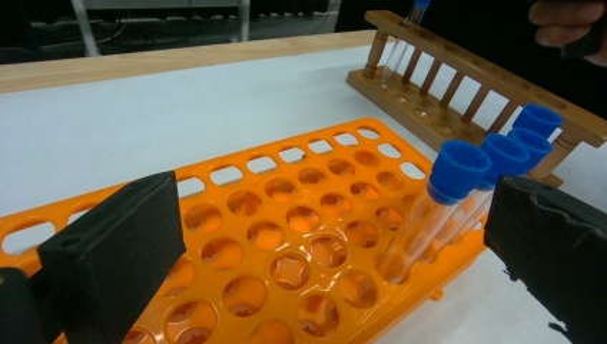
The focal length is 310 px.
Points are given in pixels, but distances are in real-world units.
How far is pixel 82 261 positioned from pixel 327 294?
0.10 metres

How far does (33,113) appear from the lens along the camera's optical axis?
257mm

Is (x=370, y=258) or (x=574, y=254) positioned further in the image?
(x=370, y=258)

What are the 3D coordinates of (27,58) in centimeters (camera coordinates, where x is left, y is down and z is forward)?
(124.2, -51.6, 139.2)

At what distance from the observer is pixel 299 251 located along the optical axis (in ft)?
0.48

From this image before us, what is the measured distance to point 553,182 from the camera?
28.4cm

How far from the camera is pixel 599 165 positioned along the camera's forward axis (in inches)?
13.64

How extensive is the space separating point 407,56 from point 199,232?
17.82 inches

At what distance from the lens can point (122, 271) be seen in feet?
0.21

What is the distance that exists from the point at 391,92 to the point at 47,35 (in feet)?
6.35

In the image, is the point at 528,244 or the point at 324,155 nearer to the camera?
the point at 528,244

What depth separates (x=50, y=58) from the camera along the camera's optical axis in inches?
55.91

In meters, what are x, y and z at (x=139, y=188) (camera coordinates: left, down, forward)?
(0.040, 0.004, 0.077)

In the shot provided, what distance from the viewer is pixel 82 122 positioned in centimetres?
25.9

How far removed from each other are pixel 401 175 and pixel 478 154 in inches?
3.86

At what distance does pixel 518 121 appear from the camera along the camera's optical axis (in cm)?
14.1

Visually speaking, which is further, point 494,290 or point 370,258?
point 494,290

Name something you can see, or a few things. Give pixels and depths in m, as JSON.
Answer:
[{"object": "capped tubes", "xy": [458, 168], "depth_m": 0.097}]
